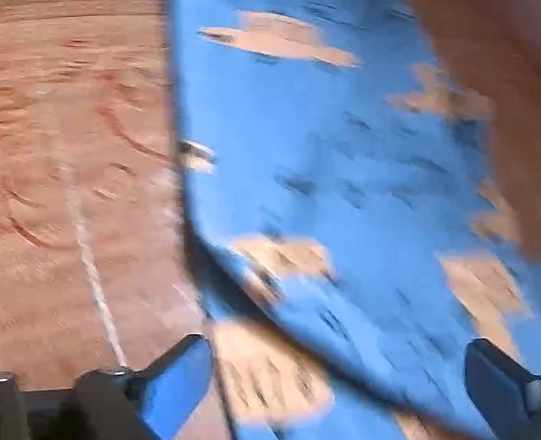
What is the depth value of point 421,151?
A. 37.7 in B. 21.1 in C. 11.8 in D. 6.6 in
C.
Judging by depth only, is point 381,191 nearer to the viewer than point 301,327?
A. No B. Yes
A.
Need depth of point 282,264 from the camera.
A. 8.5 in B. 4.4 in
A.
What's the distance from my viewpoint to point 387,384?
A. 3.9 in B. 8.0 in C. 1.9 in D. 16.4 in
B.
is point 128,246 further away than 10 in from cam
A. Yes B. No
B.
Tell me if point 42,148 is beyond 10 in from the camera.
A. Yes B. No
B.
